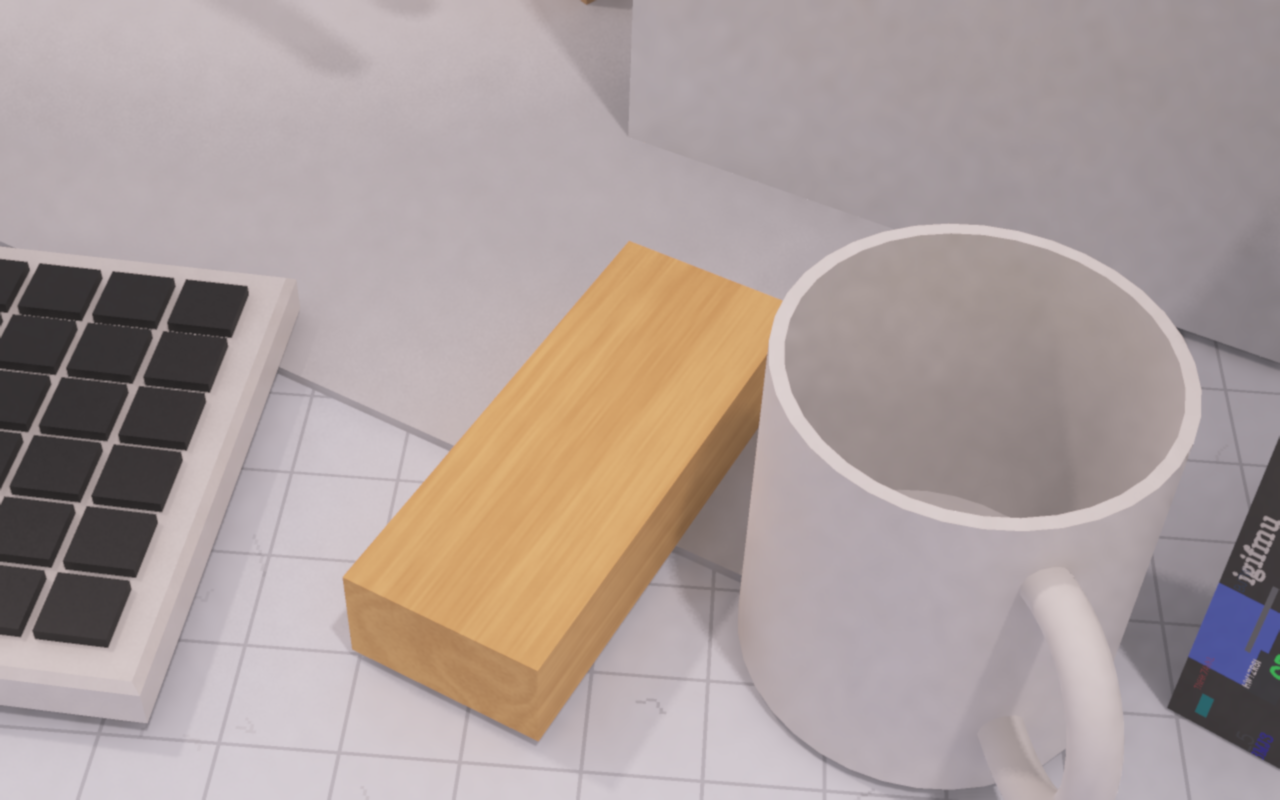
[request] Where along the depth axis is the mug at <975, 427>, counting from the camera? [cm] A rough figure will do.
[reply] 43 cm
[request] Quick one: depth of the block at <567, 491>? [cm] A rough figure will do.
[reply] 41 cm
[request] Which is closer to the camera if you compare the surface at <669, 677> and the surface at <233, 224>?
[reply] the surface at <669, 677>
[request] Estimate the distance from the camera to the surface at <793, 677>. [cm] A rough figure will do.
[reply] 39 cm
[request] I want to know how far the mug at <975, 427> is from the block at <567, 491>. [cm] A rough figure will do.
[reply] 10 cm
